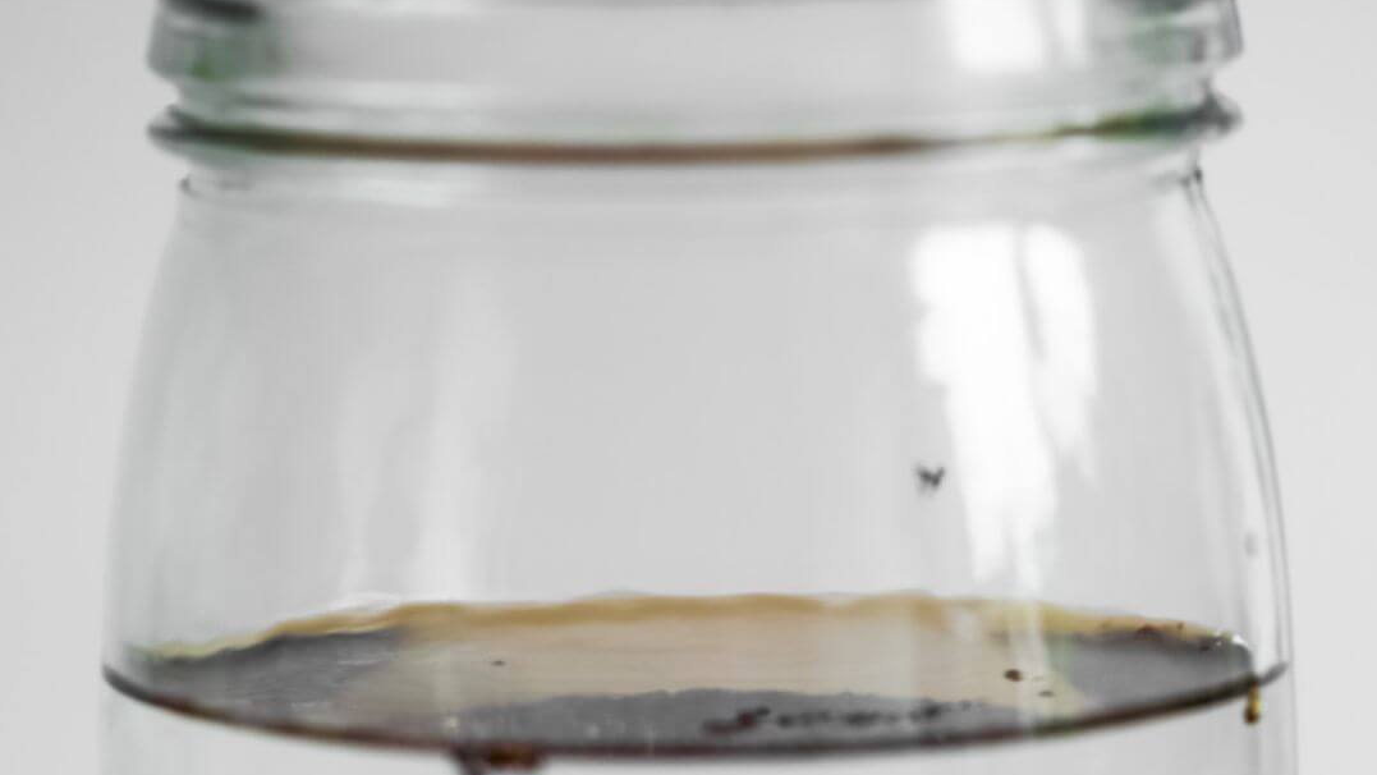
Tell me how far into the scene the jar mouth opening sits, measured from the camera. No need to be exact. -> Approximately 28 cm
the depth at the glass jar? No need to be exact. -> Approximately 31 cm
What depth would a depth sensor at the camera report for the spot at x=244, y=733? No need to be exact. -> Approximately 29 cm
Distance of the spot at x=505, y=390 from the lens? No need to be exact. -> Approximately 29 cm
